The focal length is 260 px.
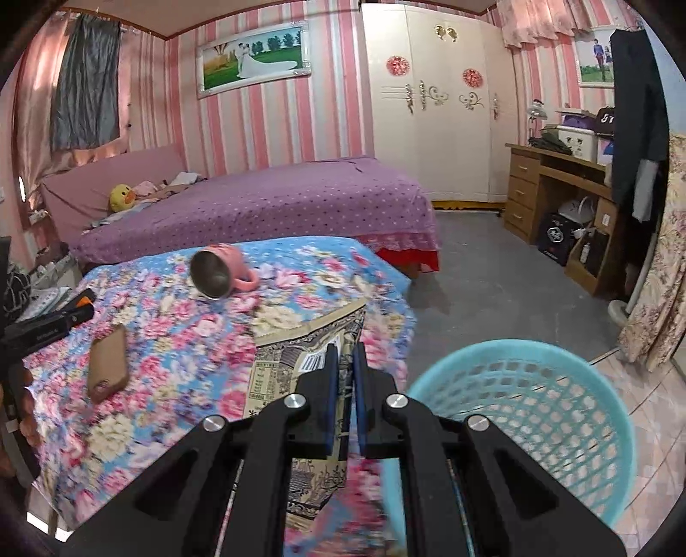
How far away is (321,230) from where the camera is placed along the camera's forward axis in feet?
3.406

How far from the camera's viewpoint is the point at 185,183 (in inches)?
91.41

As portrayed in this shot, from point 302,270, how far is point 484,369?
28.9cm

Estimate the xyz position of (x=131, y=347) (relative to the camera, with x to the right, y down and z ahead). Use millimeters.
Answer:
(-291, 91, 268)

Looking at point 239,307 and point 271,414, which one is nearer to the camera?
point 271,414

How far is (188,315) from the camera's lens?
0.329 metres

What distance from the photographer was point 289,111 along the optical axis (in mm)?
2420

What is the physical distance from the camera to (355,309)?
6.49 inches

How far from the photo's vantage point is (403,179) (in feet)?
3.553

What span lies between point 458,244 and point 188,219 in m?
1.620

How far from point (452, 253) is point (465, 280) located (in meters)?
0.342

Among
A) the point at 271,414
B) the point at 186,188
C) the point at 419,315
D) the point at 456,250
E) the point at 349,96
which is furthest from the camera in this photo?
the point at 349,96

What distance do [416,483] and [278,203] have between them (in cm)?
106.3

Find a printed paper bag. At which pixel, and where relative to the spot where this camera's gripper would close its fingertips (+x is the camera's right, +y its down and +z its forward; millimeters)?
(299, 364), offset (-24, 8, 5)

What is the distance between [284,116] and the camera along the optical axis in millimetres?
2447

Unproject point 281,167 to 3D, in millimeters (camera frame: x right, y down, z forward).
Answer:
(-577, -1061, 2262)

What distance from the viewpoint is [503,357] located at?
23.7cm

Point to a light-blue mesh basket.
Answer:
(535, 411)

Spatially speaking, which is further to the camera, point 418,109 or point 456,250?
point 418,109
